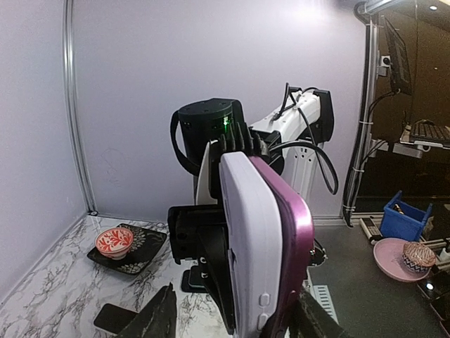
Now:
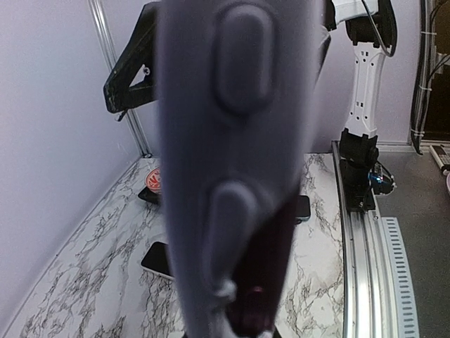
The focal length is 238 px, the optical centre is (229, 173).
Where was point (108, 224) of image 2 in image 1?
[57, 280]
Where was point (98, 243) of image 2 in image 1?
[47, 298]
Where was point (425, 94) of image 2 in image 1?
[358, 175]
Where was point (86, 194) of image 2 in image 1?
[33, 245]
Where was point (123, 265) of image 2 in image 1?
[75, 322]
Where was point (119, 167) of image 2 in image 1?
[66, 222]
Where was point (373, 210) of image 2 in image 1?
[306, 279]
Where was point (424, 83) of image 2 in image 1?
[357, 166]
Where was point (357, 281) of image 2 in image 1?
out of view
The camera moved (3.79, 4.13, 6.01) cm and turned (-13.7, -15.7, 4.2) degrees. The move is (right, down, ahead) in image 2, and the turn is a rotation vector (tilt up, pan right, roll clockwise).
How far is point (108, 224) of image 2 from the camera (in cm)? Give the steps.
In image 1: (57, 280)
Lens distortion: too large to triangulate
Depth by eye ≈ 59.9 cm
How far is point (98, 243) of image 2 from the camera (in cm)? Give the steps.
In image 1: (47, 298)
Lens distortion: too large to triangulate
Depth by eye ≈ 54.3 cm
